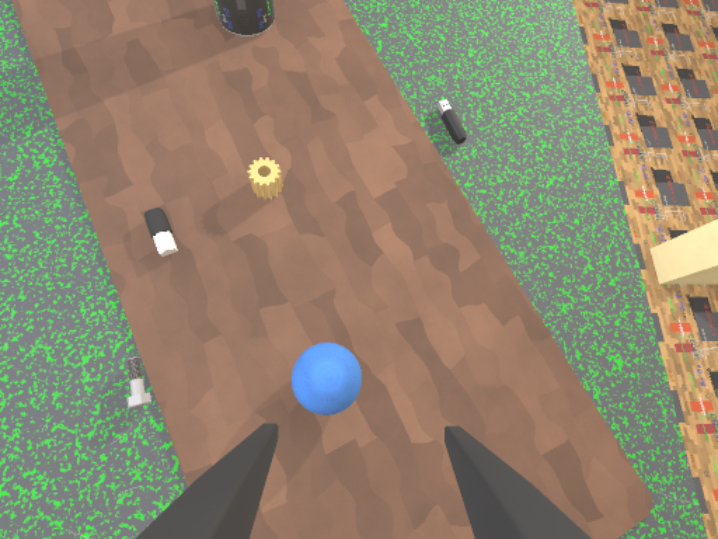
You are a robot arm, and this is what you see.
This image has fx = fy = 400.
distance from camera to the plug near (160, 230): 291 mm.
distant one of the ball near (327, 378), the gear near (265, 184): The gear.
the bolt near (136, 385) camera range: 261 mm.
